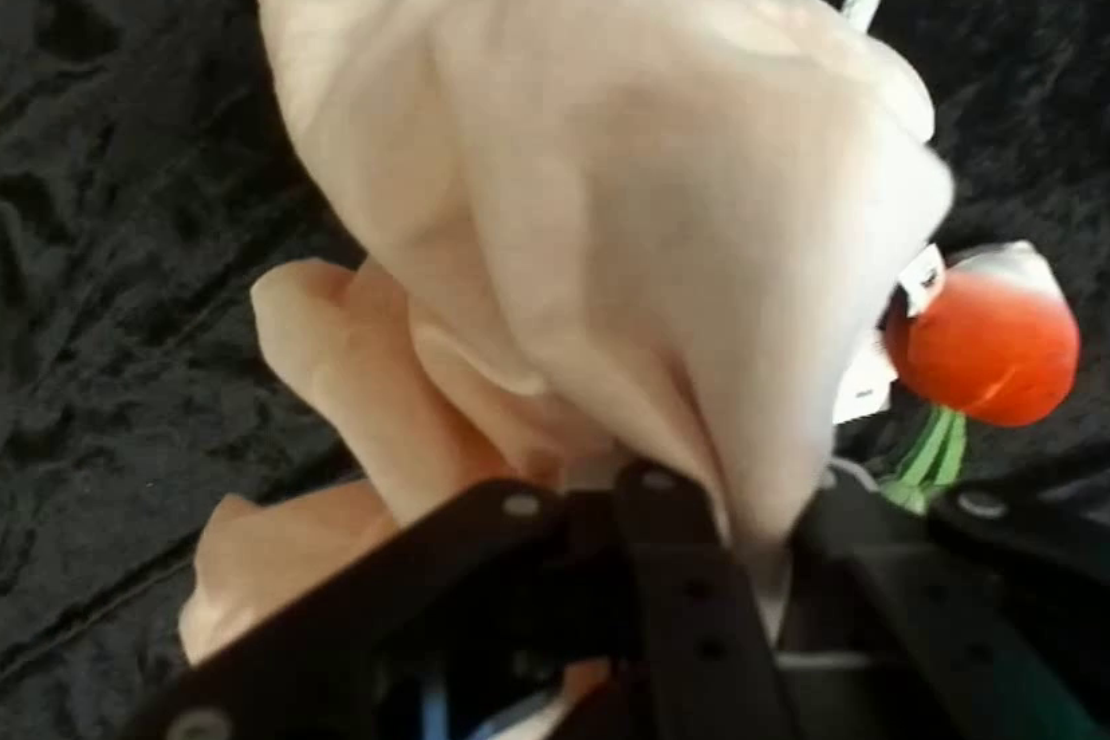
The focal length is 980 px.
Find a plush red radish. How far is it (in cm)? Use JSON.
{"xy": [985, 351], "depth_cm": 41.9}
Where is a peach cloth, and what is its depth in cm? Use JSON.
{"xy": [610, 133], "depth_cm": 14.3}
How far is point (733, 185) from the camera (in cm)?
13.1
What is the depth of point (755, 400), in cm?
12.8
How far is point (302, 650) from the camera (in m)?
0.094
